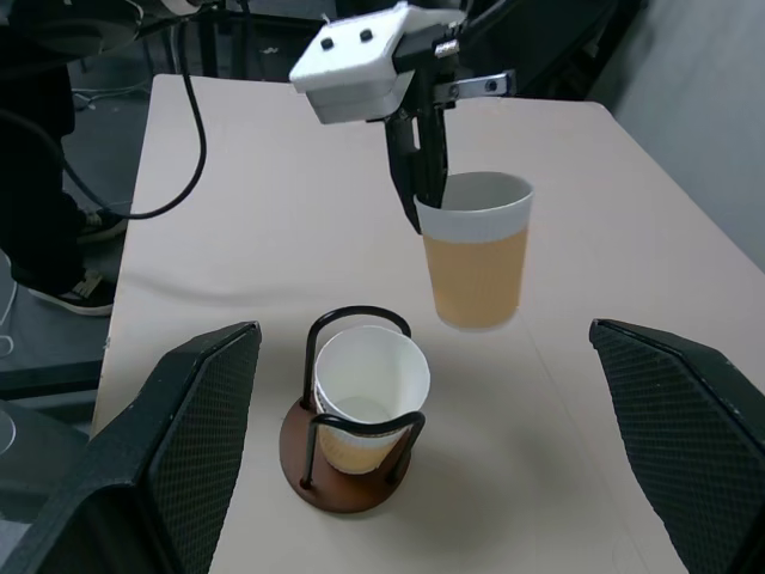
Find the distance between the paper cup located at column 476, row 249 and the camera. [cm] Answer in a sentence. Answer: From the lens, the paper cup located at column 476, row 249 is about 27.3 cm away.
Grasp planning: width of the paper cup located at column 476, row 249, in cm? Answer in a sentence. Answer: The paper cup located at column 476, row 249 is approximately 6.2 cm in width.
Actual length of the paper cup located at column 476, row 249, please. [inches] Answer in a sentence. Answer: The estimate for the length of the paper cup located at column 476, row 249 is 4.0 in.
